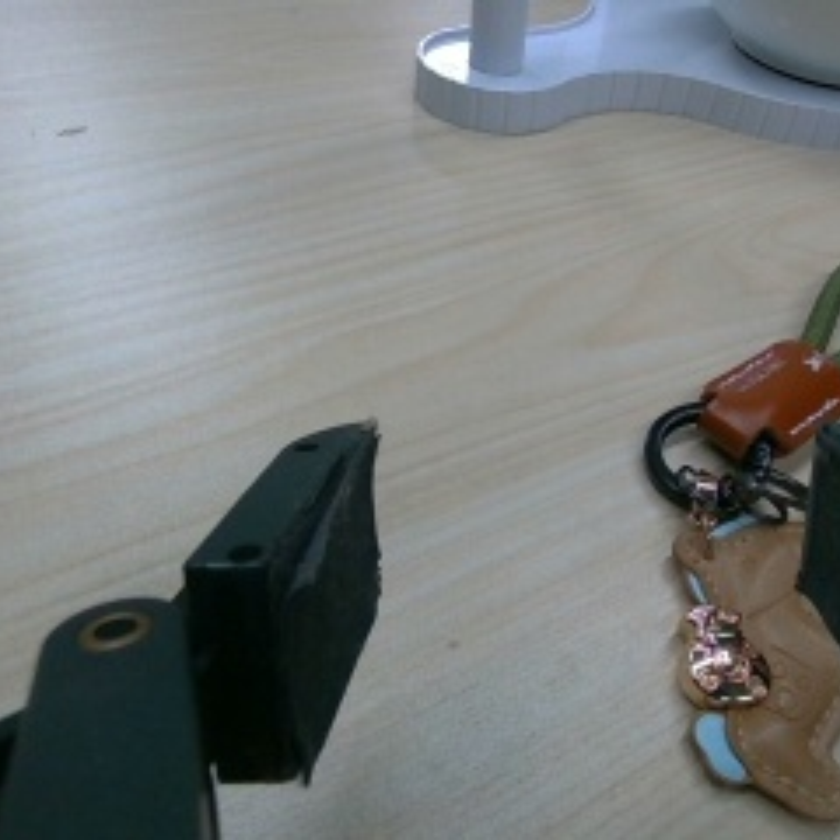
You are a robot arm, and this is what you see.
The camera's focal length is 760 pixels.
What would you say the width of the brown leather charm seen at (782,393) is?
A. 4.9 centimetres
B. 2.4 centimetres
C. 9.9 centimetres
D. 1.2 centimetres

B

